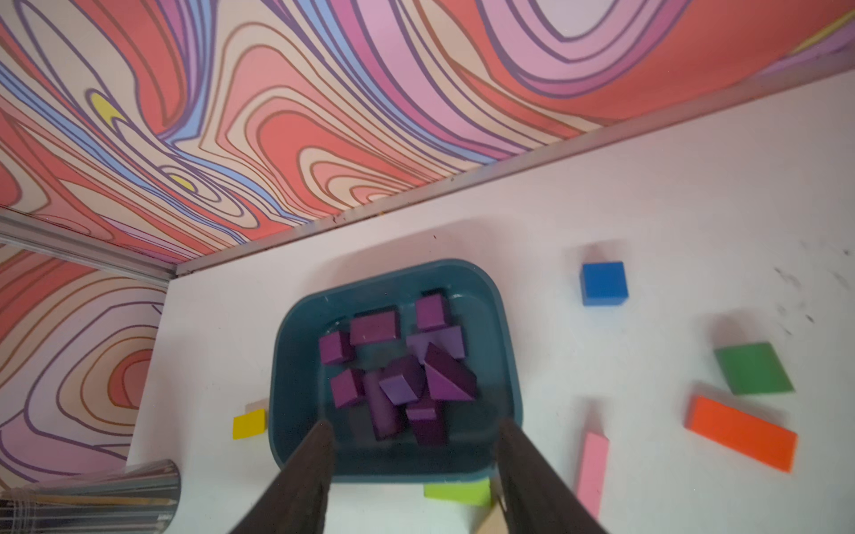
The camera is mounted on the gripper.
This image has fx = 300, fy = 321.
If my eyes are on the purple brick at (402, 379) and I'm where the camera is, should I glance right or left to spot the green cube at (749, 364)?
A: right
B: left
A: right
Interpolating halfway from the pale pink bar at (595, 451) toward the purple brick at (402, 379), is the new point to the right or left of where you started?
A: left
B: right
A: left
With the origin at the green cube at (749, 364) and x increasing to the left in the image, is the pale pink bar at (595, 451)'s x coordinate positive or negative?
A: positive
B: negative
A: positive
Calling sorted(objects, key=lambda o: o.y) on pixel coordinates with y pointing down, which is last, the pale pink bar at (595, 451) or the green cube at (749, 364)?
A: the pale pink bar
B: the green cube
A: the pale pink bar
